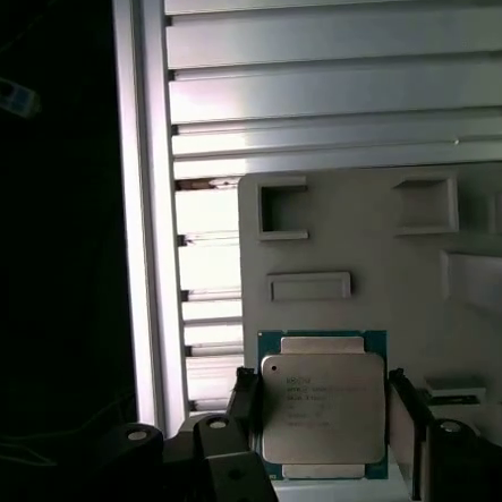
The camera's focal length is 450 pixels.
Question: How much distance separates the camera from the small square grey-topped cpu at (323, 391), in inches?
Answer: about 5.9 inches

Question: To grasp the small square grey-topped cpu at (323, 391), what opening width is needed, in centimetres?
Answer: about 4.0 centimetres

